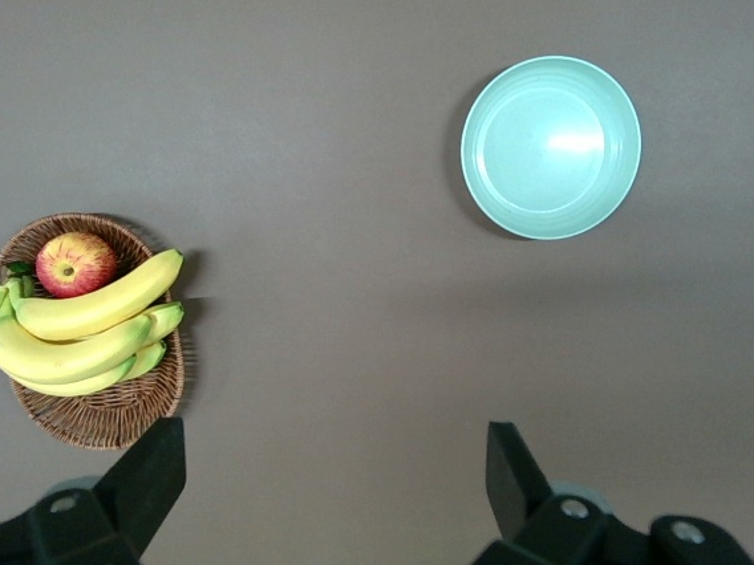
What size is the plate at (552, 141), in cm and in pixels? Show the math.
Real size: about 19.8 cm
Edge pixels: (550, 56), (550, 239)
Size in the image = 239 - 56 = 183 px
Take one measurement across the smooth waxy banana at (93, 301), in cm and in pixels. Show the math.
Real size: about 15.7 cm
Edge pixels: (18, 320), (173, 282)
Size in the image = sqrt((173 - 18)^2 + (320 - 282)^2) = 160 px
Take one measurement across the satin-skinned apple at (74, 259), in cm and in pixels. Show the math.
Real size: about 6.5 cm
Edge pixels: (68, 232), (83, 293)
Size in the image = sqrt((83 - 68)^2 + (293 - 232)^2) = 63 px
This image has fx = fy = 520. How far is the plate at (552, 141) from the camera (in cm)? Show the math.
Depth = focal length * real size / size in the image = 520 * 19.8 / 183 = 56.3 cm
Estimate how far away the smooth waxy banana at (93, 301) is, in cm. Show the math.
Depth = focal length * real size / size in the image = 520 * 15.7 / 160 = 51.0 cm
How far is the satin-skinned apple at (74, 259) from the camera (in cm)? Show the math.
Depth = focal length * real size / size in the image = 520 * 6.5 / 63 = 53.7 cm
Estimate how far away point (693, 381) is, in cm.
62.4
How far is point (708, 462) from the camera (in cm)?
63.8
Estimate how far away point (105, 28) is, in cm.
56.3
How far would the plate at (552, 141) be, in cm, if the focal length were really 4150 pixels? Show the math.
Depth = focal length * real size / size in the image = 4150 * 19.8 / 183 = 449.0 cm
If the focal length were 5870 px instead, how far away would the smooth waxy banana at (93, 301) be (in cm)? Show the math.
Depth = focal length * real size / size in the image = 5870 * 15.7 / 160 = 576.0 cm
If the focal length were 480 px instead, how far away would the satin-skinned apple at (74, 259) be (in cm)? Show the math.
Depth = focal length * real size / size in the image = 480 * 6.5 / 63 = 49.5 cm
